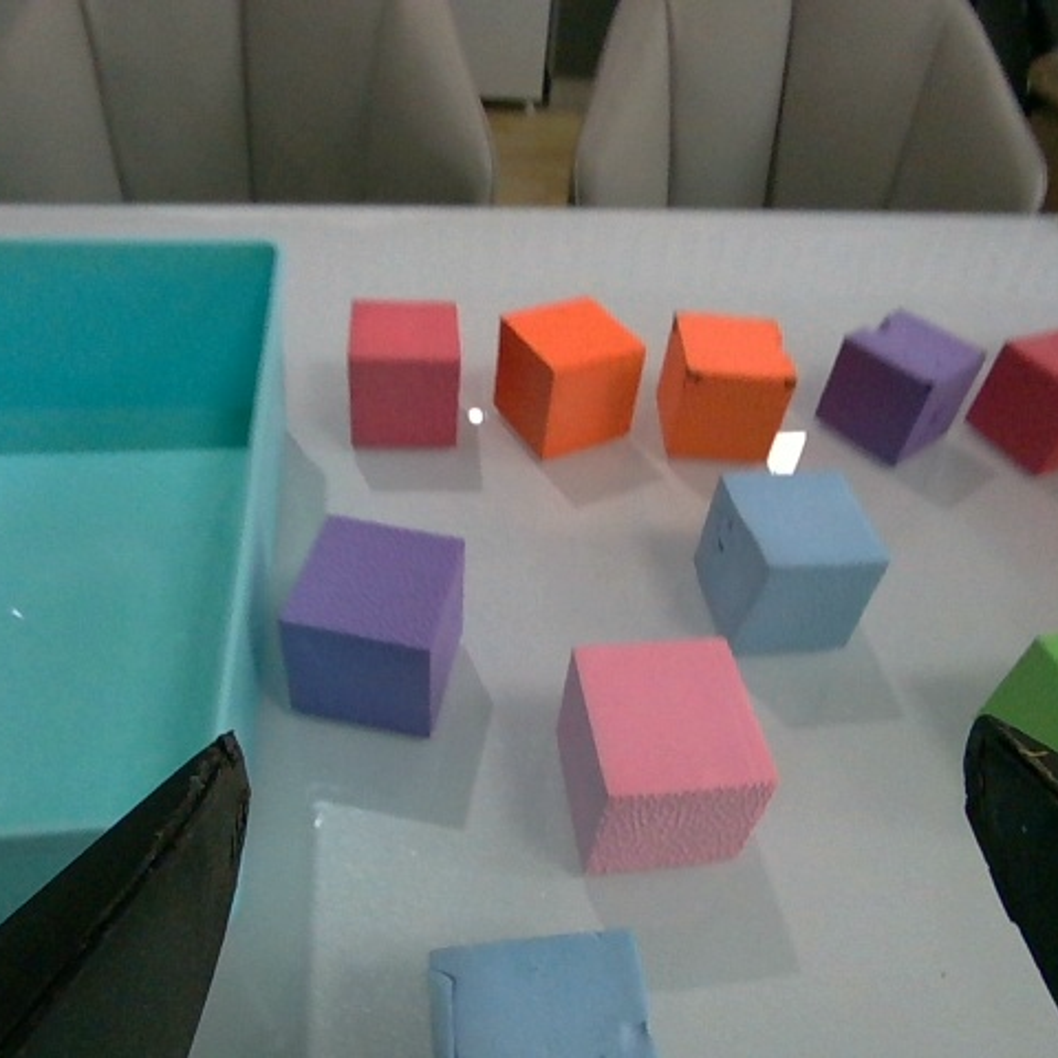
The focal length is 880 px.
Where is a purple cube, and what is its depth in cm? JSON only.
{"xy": [371, 622], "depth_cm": 32.2}
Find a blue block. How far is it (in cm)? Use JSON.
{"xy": [792, 556], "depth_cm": 36.5}
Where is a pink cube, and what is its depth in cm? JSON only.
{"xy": [664, 754], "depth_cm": 29.1}
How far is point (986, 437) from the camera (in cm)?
54.2
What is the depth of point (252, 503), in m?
0.306
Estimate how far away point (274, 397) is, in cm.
39.4
